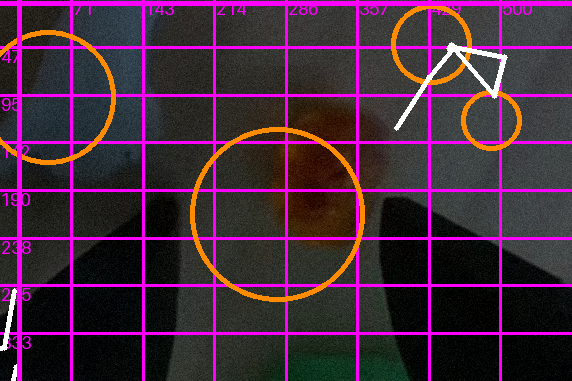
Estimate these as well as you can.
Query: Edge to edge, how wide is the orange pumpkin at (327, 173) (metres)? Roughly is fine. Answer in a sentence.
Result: It measures about 0.02 meters.
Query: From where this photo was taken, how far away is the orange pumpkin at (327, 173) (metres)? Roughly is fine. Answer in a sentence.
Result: It's 0.11 meters away.
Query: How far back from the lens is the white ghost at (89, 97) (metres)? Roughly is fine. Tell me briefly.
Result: Roughly 0.09 meters.
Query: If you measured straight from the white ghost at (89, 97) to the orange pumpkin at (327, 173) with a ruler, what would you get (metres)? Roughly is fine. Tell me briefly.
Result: Roughly 0.04 meters.
